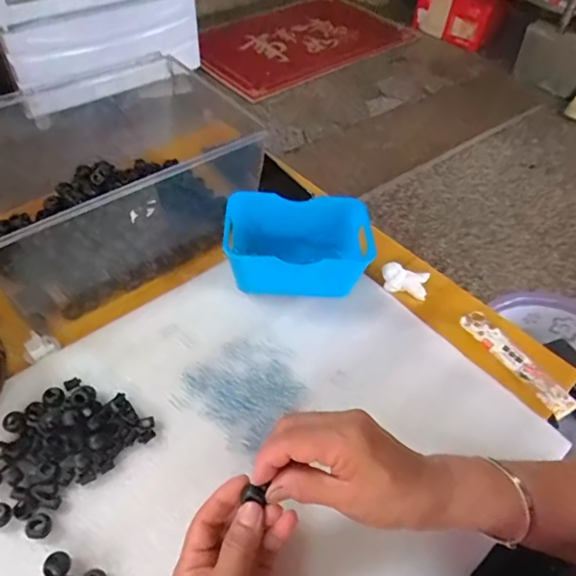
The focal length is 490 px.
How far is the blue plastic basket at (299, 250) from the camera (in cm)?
53.0
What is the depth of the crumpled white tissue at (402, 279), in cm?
55.9
